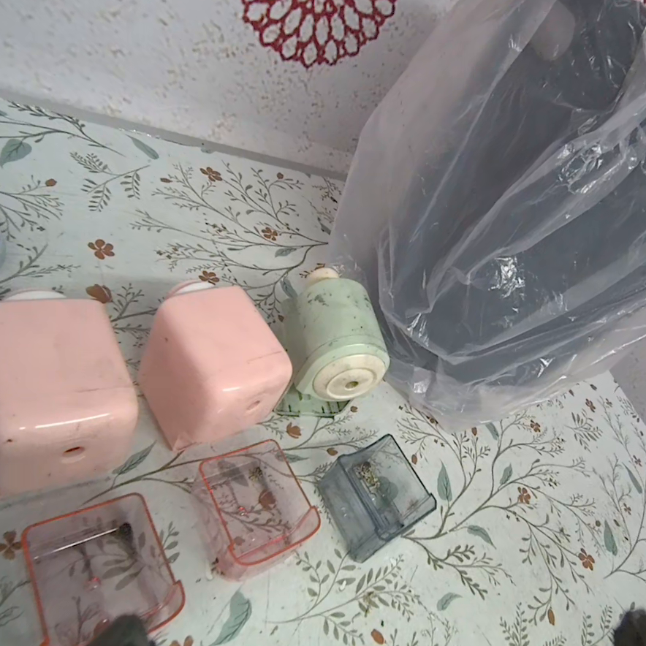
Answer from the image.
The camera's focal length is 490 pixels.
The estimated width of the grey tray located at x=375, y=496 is 7.0 cm.
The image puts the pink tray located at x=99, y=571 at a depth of 23.4 cm.
